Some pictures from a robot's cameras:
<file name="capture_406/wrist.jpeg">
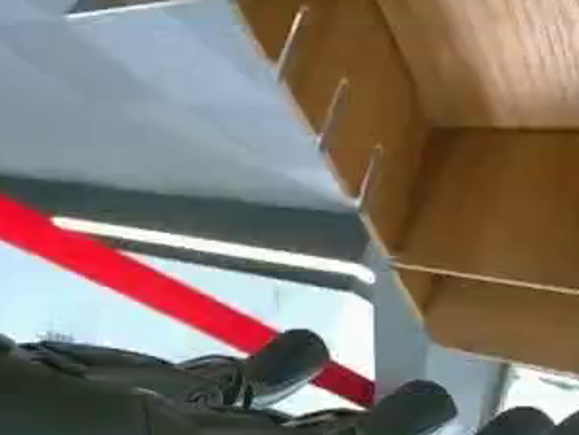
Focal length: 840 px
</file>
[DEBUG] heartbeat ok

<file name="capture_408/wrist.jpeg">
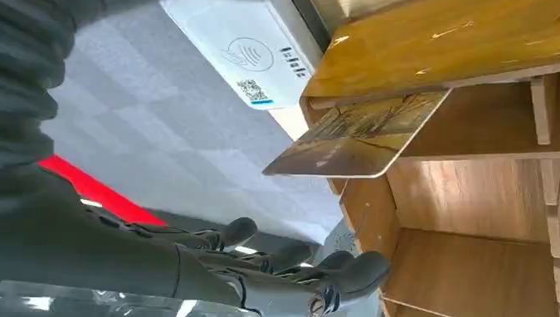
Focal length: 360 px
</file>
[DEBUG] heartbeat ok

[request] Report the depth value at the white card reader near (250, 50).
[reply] 228 mm
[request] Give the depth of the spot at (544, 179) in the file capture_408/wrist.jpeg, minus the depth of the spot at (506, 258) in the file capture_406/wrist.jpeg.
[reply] -118 mm
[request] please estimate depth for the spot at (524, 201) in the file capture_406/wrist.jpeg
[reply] 252 mm
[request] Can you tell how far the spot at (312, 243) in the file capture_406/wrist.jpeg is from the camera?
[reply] 3607 mm
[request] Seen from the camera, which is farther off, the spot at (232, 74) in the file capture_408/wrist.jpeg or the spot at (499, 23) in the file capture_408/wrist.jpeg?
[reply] The spot at (232, 74) in the file capture_408/wrist.jpeg
